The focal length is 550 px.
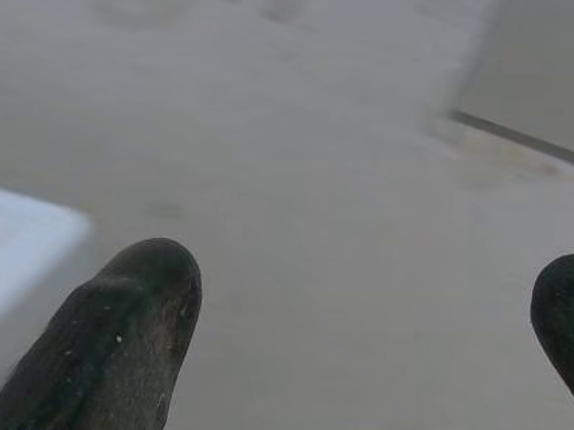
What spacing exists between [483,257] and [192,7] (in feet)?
0.97

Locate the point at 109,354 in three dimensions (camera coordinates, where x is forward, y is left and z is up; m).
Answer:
(0.068, 0.021, -0.017)

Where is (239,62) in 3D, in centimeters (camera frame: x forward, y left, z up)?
(40.8, 3.4, 11.3)

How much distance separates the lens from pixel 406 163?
417mm

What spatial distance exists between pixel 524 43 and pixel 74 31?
0.33 meters

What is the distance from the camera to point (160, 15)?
404mm

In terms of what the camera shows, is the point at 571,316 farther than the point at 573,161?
No

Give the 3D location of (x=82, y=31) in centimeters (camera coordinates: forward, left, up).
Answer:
(41.8, 15.0, 13.6)

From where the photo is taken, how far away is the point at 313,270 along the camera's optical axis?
46.8 cm

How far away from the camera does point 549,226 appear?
418 millimetres

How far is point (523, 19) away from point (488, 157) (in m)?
0.10

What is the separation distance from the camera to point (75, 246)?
32.3 centimetres

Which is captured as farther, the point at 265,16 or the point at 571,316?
the point at 265,16

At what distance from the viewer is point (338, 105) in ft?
1.34

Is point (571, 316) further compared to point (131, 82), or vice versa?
point (131, 82)

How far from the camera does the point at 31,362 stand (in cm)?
6.6

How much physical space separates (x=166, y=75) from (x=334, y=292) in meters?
0.22

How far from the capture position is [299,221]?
17.78 inches

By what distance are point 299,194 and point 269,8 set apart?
0.464 feet

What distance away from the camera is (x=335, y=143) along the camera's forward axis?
0.42 m

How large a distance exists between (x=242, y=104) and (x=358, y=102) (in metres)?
0.09
